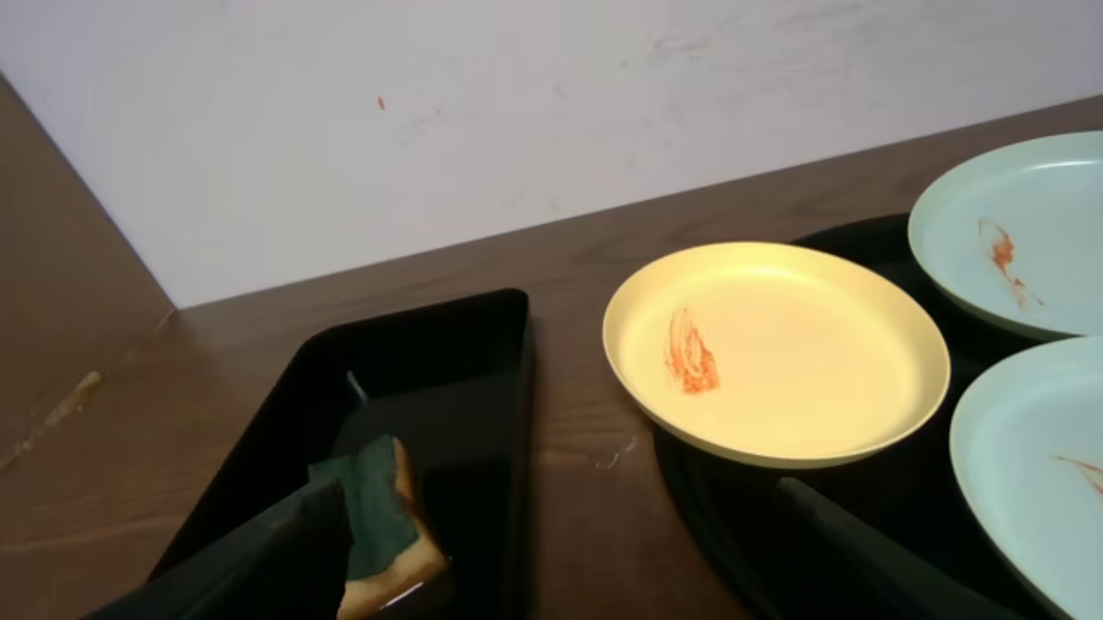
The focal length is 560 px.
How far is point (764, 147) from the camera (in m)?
0.58
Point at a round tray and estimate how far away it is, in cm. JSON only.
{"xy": [790, 579], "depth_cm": 8.5}
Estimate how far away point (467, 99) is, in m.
0.56
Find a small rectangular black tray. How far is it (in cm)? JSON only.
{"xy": [416, 376], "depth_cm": 44.7}
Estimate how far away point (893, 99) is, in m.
0.55
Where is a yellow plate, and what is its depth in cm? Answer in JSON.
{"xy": [779, 355], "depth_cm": 33.2}
